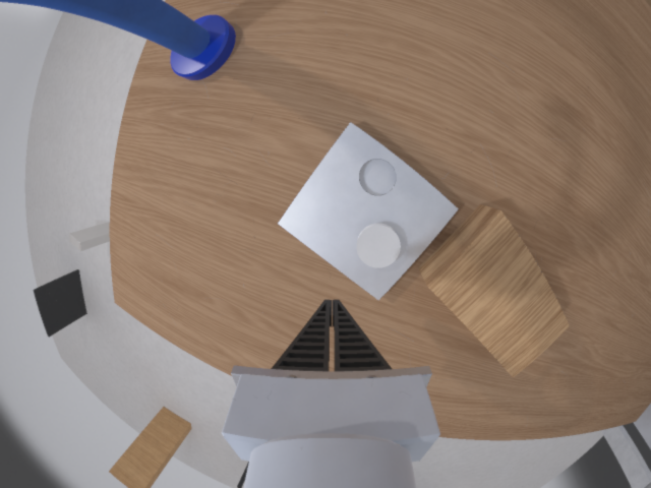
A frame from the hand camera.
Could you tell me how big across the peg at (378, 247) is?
4.0 centimeters
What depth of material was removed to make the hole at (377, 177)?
0.7 centimeters
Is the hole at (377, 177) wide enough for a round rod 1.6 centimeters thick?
Yes
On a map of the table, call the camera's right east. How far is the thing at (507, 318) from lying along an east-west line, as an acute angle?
41 degrees
